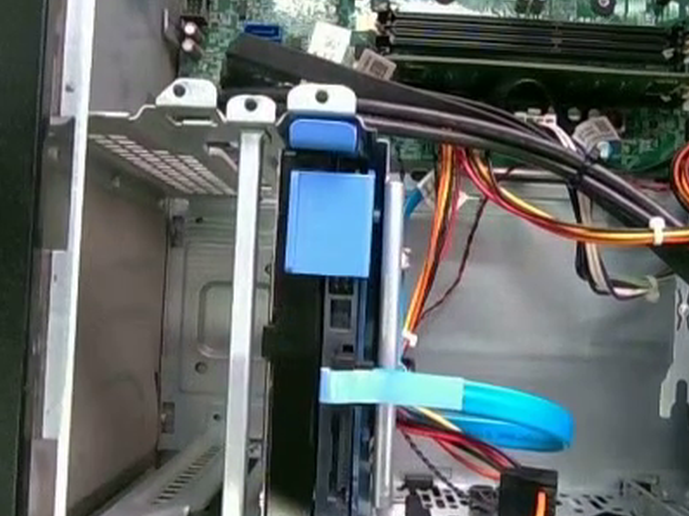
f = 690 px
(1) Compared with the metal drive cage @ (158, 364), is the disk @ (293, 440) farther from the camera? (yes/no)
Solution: No.
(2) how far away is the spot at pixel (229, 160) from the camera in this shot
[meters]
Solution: About 0.234 m.
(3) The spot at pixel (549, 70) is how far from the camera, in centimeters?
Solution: About 28.0 cm.
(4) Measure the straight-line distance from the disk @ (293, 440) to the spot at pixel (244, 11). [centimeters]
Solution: About 21.8 cm.
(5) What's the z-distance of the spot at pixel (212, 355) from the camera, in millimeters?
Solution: About 324 mm.
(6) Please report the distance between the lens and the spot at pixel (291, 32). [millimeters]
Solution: About 320 mm.
